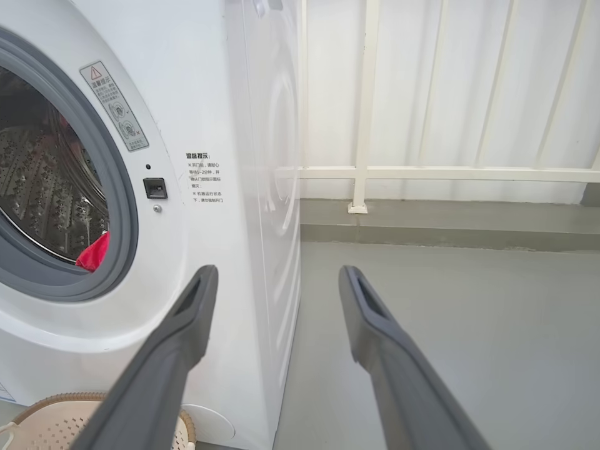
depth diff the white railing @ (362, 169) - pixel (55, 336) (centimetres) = 77
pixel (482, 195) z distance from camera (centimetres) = 131
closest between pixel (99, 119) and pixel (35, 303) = pixel (99, 119)
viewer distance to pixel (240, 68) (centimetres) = 26
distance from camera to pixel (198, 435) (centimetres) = 46
